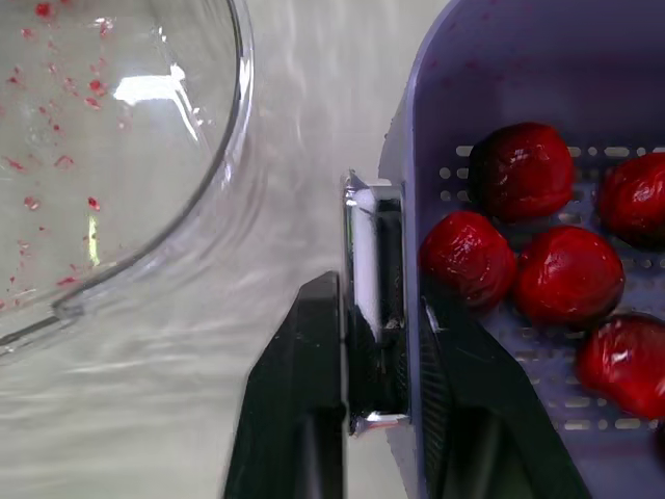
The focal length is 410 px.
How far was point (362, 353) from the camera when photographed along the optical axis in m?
0.075

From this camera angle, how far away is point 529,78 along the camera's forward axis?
117 mm

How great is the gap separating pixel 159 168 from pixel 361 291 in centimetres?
9.8

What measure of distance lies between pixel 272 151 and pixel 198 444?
10.1cm

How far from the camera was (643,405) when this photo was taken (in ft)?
0.374

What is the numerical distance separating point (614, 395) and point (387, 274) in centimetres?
9.0

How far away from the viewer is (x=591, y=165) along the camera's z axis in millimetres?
132

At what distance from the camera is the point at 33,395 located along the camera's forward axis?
0.438ft

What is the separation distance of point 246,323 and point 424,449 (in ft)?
0.268

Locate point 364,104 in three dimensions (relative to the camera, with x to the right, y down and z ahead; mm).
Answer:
(10, -51, 141)

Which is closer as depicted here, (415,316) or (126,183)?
(415,316)

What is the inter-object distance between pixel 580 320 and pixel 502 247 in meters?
0.031

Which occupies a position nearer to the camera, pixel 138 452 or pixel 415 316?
pixel 415 316

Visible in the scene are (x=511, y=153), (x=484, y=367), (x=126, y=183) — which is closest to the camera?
(x=484, y=367)

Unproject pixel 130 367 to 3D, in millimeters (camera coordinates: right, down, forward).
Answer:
(-68, 39, 135)

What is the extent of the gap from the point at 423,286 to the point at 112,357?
10.9 cm

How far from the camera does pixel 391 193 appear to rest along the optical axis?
0.247 ft

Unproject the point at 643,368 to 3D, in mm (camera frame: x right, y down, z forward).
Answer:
(86, 33, 113)

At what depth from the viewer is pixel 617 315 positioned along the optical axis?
0.120m

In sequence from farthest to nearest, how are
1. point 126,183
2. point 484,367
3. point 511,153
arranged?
point 126,183 → point 511,153 → point 484,367

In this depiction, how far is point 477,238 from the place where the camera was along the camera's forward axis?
11.3 centimetres

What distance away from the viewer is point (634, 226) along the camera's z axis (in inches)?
4.83

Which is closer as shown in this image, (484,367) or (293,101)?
(484,367)
